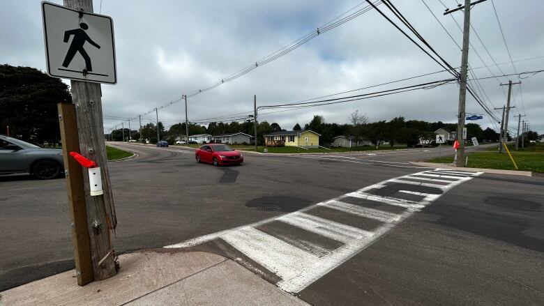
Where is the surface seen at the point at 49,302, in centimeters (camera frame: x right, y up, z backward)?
(-219, -148, -249)

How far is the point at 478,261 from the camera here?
3.60 m

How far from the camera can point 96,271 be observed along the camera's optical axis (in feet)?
9.24

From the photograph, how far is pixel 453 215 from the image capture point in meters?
5.80

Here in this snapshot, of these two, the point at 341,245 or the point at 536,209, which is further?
the point at 536,209

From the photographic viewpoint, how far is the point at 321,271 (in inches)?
128

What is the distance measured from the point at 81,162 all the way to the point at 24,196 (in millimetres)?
7272

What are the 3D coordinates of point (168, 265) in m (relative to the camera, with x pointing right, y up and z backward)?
(-1.33, -1.45, -3.23)

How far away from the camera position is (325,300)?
2.67 m

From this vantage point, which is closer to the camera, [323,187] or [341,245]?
[341,245]

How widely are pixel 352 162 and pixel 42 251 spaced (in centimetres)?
1914

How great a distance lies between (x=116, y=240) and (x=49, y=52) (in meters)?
3.03

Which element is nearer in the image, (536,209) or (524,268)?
(524,268)

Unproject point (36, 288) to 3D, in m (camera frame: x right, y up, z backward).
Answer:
(-2.58, -1.48, -2.76)

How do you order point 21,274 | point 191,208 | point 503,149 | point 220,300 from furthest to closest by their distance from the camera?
point 503,149, point 191,208, point 21,274, point 220,300

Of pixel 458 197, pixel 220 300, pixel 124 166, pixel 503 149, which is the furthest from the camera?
pixel 503 149

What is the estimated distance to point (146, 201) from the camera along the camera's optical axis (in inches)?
269

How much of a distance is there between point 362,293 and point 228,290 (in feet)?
4.85

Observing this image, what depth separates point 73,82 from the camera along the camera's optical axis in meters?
2.61

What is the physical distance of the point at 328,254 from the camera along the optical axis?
3.77m

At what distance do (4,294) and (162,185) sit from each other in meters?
6.58

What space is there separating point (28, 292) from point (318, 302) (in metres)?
3.08

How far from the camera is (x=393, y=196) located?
768cm
